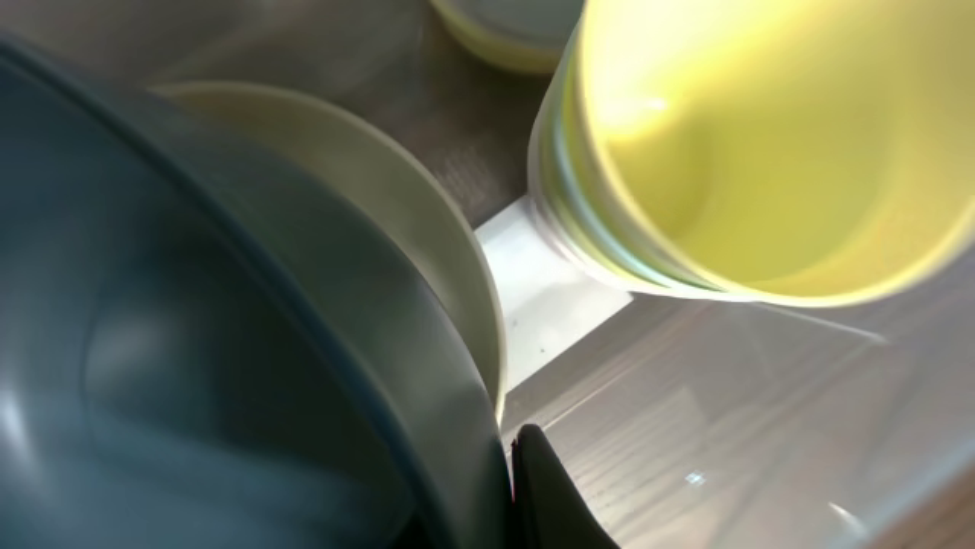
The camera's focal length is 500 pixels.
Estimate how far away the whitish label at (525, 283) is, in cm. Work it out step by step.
True span ≈ 7.0 cm
Edge pixels: (483, 225), (570, 345)
Span in pixels = √((570 − 483)² + (345 − 225)²) = 148 px
Depth = focal length × true span ÷ span in pixels = 500 × 7.0 ÷ 148 = 23.6 cm
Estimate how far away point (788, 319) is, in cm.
24.5
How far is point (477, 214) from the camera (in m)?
0.23
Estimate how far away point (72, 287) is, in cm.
11.6
